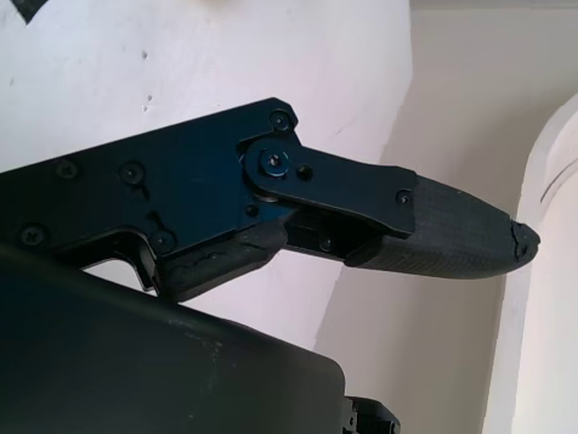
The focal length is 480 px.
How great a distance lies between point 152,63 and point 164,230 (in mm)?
258

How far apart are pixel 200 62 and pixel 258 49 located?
3.39 inches

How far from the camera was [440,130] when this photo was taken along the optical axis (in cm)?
86.8

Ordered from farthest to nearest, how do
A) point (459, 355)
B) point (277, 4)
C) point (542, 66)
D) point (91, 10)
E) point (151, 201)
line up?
point (542, 66) → point (459, 355) → point (277, 4) → point (91, 10) → point (151, 201)

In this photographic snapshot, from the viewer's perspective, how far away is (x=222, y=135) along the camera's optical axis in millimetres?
88

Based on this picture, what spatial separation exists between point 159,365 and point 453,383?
64.9 cm

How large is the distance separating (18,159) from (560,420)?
2.087 ft

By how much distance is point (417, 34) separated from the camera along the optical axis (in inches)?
39.58

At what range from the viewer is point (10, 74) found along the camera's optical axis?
0.226 metres

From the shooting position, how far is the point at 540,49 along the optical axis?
2.943 feet

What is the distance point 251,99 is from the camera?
430 millimetres

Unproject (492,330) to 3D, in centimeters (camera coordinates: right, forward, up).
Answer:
(28.3, 64.4, -15.7)

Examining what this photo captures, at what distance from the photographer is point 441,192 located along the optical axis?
0.333ft

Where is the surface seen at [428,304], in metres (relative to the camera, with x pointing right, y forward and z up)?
(0.206, 0.692, -0.129)

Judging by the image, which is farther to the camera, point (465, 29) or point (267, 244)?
point (465, 29)

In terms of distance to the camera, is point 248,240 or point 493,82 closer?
point 248,240

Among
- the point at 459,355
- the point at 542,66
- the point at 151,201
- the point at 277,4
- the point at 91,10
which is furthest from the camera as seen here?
the point at 542,66

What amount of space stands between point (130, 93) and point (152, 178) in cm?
23.7

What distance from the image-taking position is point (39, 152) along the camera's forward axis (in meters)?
0.246

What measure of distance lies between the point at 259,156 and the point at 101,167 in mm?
27

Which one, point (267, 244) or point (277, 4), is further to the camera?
point (277, 4)

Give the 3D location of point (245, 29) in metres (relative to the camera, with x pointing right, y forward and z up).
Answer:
(-0.035, 0.400, 0.152)

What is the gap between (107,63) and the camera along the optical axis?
276mm
